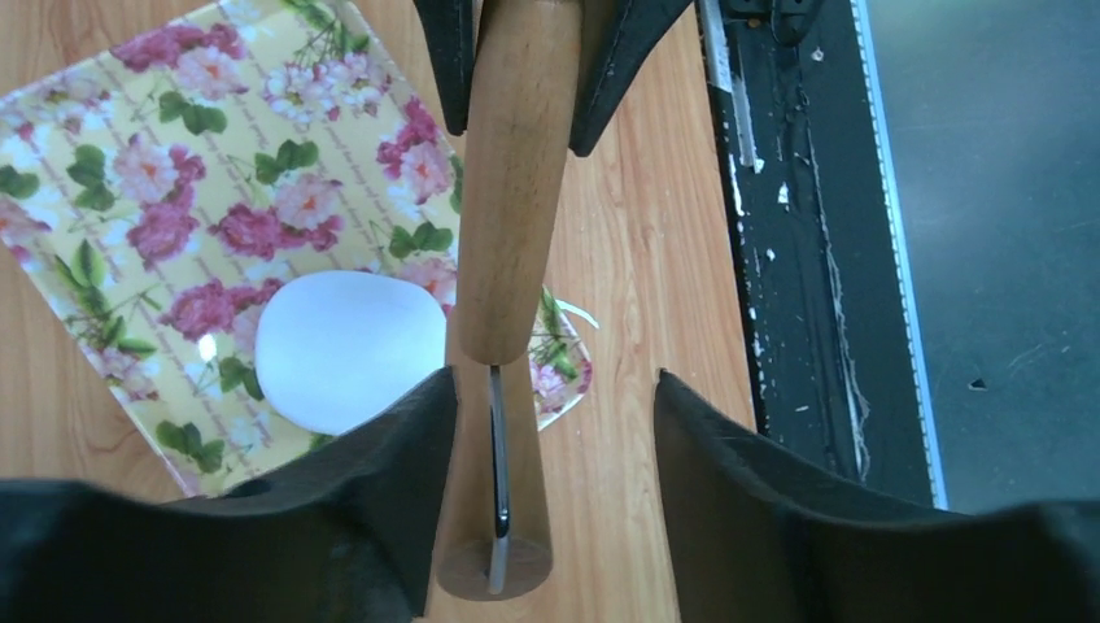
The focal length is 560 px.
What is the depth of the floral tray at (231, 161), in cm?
29.1
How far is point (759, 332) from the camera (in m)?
0.371
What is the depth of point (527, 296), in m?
0.141
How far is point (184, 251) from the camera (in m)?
0.300
